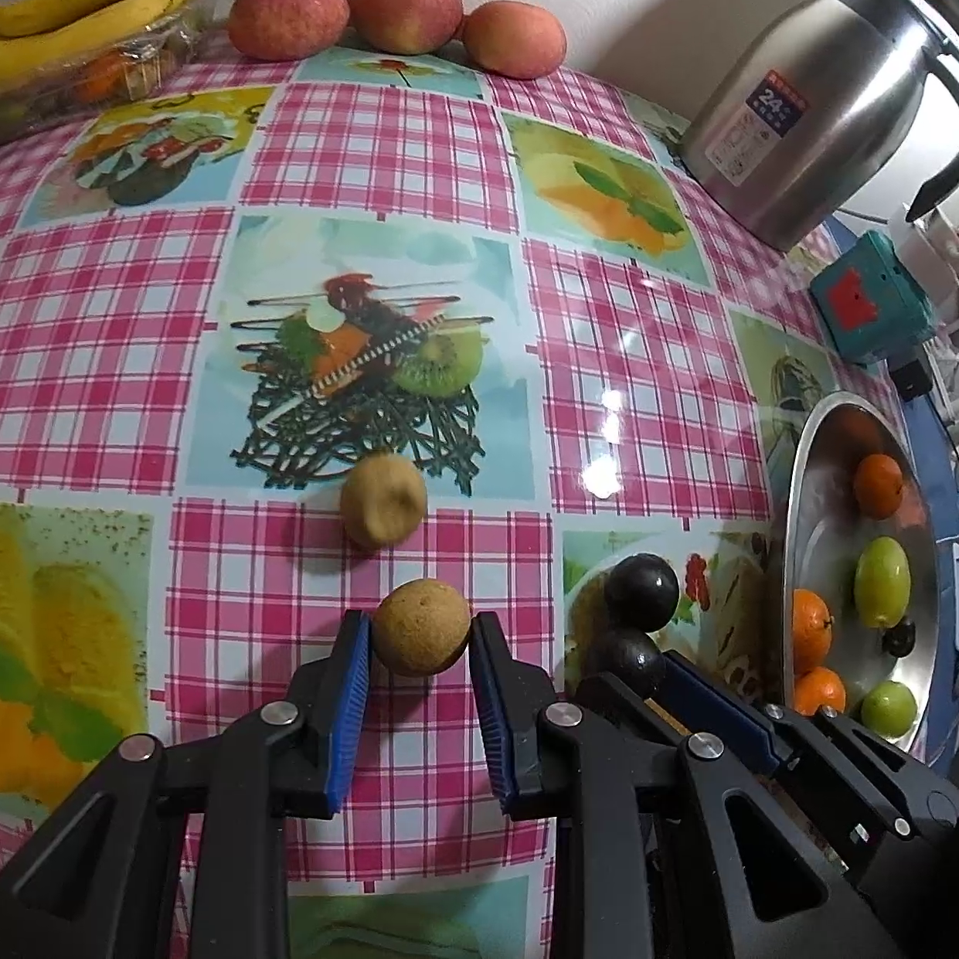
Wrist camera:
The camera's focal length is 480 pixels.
Ignore everything else; how wide is the small round brown fruit at (421, 627)? (in m)

approximately 0.025 metres

Measure how far the checked tablecloth at (97, 319) and the small round brown fruit at (421, 627) are from each other. (in m)

approximately 0.159 metres

Can you see whether the checked tablecloth at (97, 319) or the small round brown fruit at (421, 627) is farther from the camera?

the checked tablecloth

